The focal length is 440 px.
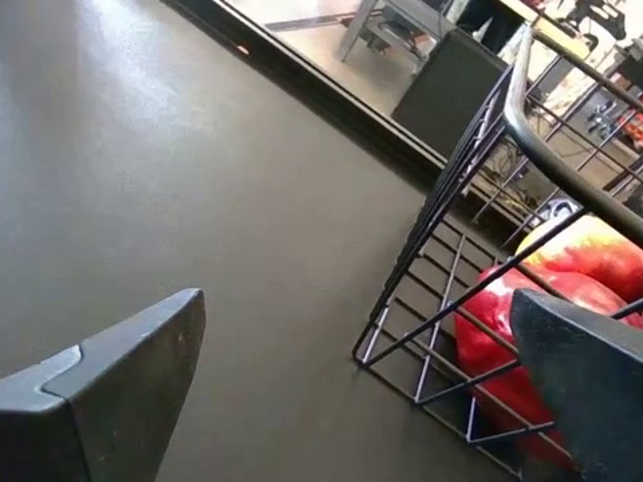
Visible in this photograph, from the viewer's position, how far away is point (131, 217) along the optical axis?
189 mm

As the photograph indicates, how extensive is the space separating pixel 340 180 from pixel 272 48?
0.13 meters

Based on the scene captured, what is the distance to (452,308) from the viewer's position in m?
0.14

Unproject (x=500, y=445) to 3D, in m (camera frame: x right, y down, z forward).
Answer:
(0.082, 0.094, 0.198)

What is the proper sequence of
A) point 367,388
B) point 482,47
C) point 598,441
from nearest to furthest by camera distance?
point 598,441
point 367,388
point 482,47

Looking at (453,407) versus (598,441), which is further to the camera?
(453,407)

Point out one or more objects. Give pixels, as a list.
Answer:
- apple basket (531, 268)

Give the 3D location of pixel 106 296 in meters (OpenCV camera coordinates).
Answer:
(-0.078, 0.020, 0.160)

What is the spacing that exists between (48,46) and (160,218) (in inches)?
5.22

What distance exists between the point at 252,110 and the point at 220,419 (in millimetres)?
206

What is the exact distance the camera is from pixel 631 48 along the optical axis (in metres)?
2.36

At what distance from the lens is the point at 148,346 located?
0.08 meters

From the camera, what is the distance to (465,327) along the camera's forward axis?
0.662 feet

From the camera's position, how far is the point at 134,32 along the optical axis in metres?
0.29

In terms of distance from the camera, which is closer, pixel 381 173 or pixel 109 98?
pixel 109 98

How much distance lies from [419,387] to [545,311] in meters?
0.12

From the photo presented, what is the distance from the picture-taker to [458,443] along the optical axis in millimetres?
189

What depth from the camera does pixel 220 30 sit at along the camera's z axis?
345mm
